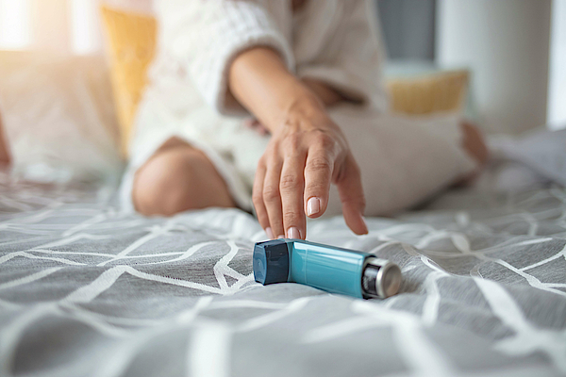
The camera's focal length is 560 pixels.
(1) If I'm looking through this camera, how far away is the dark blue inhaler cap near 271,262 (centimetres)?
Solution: ~33.2 centimetres
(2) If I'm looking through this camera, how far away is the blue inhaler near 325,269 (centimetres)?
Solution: ~31.8 centimetres
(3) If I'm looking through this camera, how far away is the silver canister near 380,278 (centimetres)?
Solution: ~29.6 centimetres
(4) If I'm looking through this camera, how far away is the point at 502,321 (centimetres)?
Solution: ~26.2 centimetres
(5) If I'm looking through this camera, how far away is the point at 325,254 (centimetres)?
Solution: ~32.0 centimetres
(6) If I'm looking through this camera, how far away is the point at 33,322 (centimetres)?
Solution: ~25.4 centimetres
